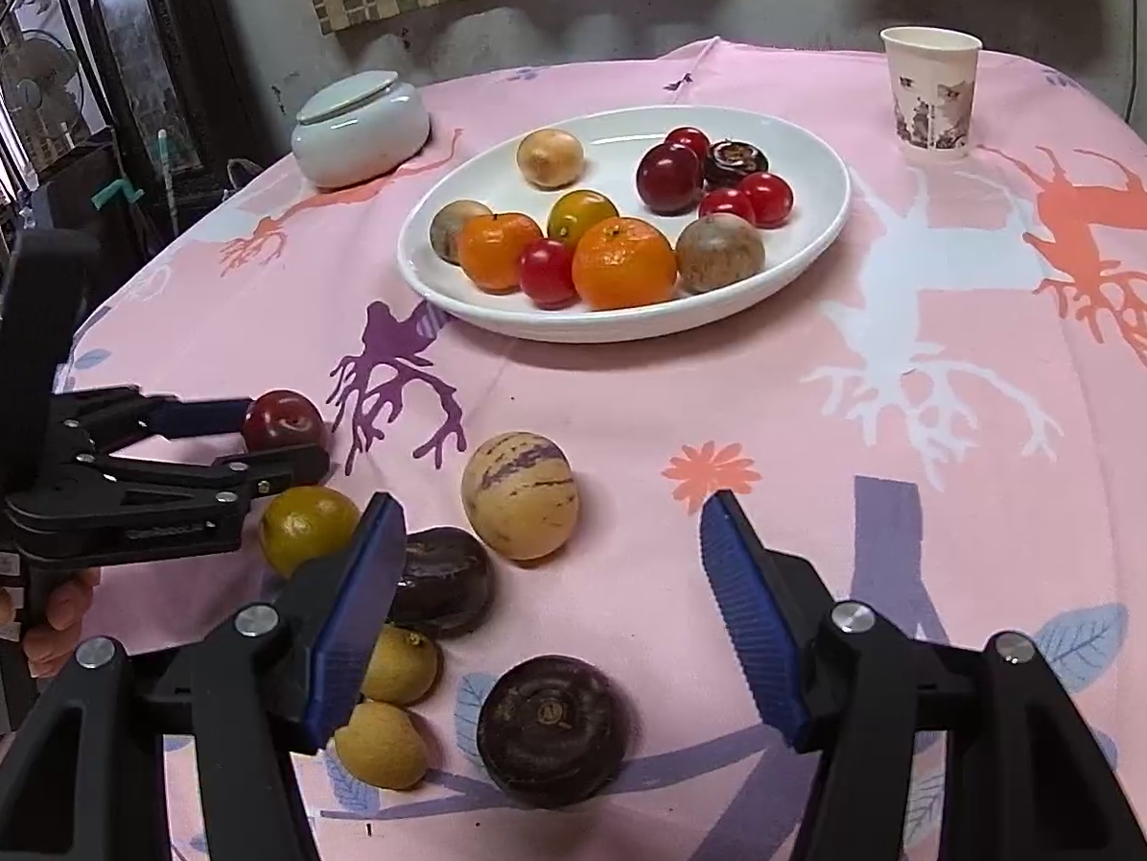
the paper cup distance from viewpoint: 30.0 cm
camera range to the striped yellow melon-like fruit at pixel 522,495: 17.2 cm
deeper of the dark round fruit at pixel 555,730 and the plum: The plum
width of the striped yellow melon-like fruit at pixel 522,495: 3.6 cm
